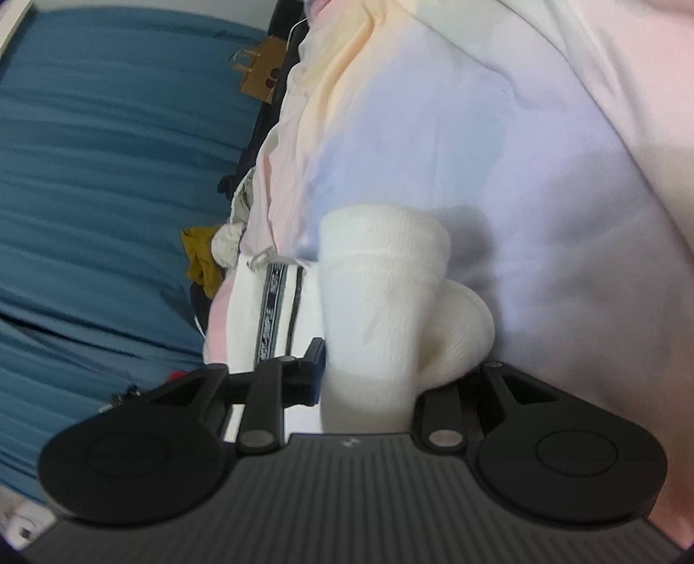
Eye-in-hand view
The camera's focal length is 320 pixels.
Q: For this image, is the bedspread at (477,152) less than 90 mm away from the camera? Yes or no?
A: no
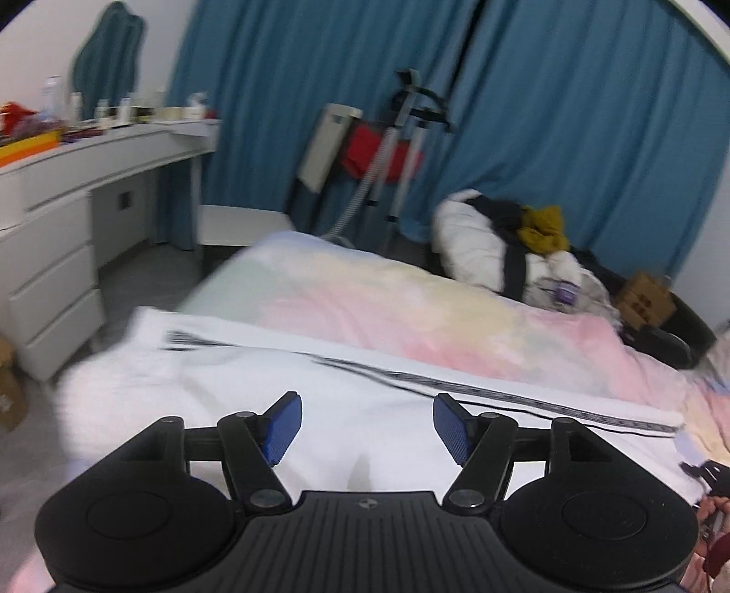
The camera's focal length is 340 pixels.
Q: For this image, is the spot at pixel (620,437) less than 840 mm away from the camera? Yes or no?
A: yes
